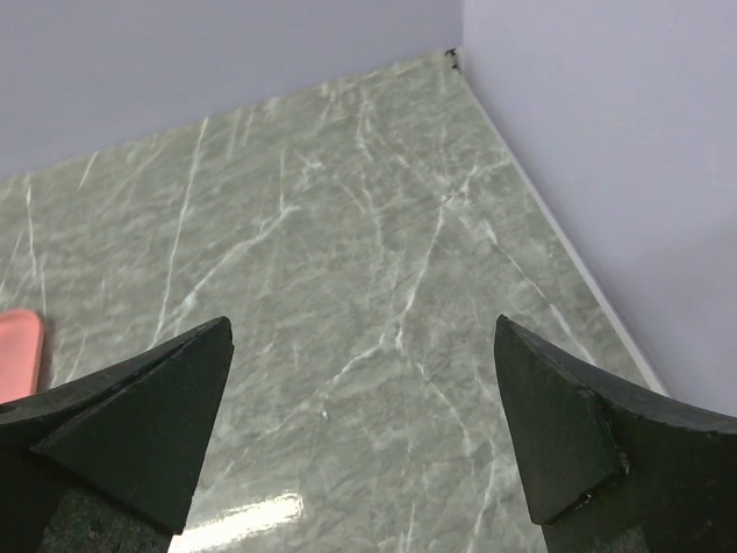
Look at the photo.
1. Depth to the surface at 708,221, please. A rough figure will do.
around 30 cm
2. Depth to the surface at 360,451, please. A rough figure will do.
around 37 cm
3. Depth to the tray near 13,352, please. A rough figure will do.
around 46 cm
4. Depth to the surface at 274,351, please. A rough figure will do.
around 42 cm
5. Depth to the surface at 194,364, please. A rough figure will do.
around 12 cm
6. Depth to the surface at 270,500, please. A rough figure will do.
around 36 cm
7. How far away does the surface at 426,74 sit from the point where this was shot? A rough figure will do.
around 59 cm
